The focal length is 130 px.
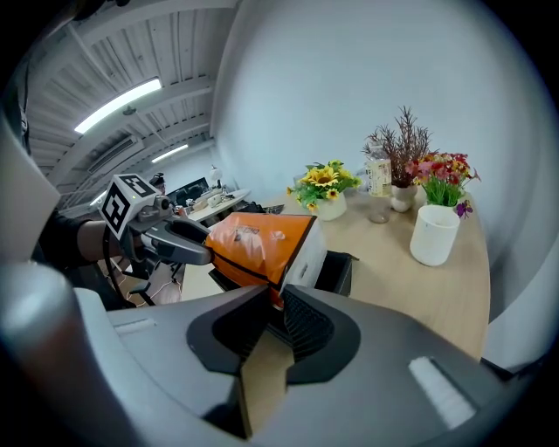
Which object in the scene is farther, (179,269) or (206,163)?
(206,163)

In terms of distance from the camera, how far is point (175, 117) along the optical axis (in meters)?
2.328

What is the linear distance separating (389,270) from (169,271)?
266.8 centimetres

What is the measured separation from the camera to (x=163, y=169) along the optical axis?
3.528m

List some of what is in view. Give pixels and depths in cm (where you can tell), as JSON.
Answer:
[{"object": "pack", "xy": [258, 241], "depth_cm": 13.0}, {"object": "container", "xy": [338, 272]}]

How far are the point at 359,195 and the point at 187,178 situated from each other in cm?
527.0

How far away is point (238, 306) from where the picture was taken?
6.8 centimetres

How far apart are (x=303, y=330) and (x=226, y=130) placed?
326.5 centimetres

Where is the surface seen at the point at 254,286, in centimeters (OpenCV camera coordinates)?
(-2.0, 5.4, 10.1)

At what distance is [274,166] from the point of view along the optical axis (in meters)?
1.553

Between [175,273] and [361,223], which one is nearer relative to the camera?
[361,223]

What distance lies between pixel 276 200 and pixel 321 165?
32.8cm

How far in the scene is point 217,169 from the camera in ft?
3.937

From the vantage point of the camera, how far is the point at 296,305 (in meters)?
0.085

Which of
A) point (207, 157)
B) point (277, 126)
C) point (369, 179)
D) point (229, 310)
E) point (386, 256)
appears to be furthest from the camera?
point (207, 157)

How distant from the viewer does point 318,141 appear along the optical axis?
34.33 inches

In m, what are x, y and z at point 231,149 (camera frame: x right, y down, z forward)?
(-1.072, -1.620, 2.669)

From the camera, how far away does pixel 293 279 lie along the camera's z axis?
110 mm
